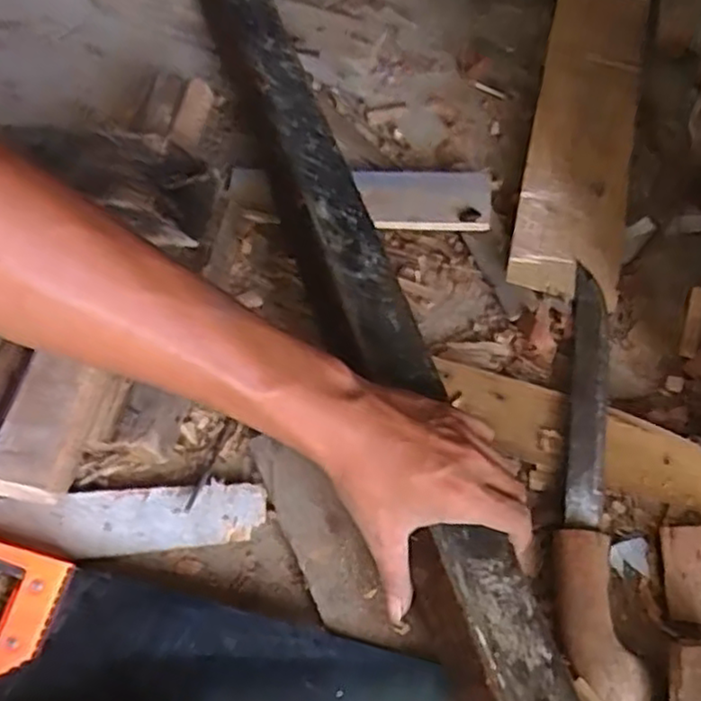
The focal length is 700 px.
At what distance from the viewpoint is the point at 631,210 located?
0.629 m

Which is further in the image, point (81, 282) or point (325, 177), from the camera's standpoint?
point (325, 177)

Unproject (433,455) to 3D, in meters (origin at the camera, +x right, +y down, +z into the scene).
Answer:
(0.049, 0.060, 0.382)

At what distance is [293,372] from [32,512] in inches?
11.10

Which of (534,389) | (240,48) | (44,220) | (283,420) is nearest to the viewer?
(44,220)

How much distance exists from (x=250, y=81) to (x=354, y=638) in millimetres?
449

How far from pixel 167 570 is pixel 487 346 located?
0.303m

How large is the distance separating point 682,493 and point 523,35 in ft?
1.709

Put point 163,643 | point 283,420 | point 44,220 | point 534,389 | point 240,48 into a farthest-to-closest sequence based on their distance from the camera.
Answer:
point 240,48 > point 534,389 > point 163,643 > point 283,420 > point 44,220

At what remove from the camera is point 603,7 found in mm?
743

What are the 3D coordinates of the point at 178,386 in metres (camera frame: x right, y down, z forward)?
(-0.079, 0.020, 0.358)

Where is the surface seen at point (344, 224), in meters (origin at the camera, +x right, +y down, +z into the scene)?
(0.001, -0.090, 0.545)

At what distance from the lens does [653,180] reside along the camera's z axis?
25.03 inches

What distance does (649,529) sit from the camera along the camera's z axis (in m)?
0.483

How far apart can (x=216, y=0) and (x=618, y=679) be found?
652 millimetres

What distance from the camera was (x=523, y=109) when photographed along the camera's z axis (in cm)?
73.1

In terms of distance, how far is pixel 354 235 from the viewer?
54.1 cm

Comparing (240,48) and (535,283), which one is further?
(240,48)

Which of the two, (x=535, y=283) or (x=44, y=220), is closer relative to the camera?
(x=44, y=220)

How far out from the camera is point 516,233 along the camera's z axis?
61.9 centimetres

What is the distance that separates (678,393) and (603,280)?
0.398ft

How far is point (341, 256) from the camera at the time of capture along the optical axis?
0.518 meters

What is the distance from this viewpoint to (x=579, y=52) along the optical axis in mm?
716
